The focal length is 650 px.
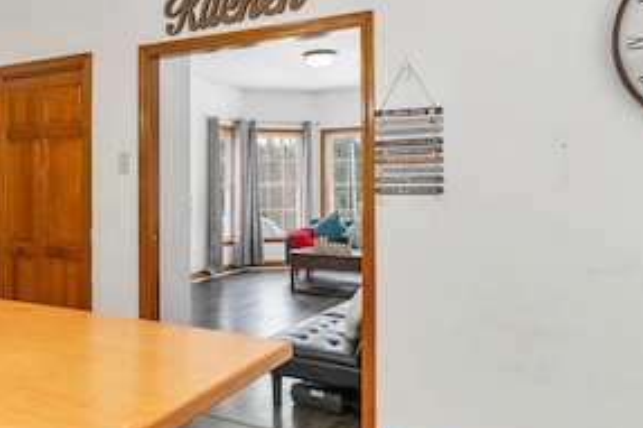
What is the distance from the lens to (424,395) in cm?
300

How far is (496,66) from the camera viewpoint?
2894 millimetres

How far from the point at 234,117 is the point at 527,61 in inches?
273

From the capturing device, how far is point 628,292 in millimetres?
2755

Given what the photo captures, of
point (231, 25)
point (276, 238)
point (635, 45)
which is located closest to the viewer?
point (635, 45)

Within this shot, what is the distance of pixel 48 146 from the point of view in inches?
149

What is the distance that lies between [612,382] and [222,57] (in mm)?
5697

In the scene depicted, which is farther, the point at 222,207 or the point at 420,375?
the point at 222,207

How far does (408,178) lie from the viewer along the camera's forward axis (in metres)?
3.03

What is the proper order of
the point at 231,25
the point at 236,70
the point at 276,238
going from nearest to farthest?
the point at 231,25
the point at 236,70
the point at 276,238

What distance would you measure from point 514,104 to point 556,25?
33 centimetres

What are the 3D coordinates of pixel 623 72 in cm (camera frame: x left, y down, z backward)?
(-107, -52, -272)

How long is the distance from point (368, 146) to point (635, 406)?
144 centimetres

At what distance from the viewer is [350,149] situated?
33.0 ft

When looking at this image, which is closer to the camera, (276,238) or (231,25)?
(231,25)

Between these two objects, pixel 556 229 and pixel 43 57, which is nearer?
pixel 556 229

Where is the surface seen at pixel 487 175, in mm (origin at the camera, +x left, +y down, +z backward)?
(-650, -156, -2915)

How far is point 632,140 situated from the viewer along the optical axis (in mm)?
2745

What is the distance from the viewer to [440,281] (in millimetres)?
2986

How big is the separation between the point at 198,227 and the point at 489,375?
20.8ft

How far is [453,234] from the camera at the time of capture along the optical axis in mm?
2962

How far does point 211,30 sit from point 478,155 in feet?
4.80

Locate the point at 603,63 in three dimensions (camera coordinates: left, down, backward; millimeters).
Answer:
(-1023, -567, -2768)
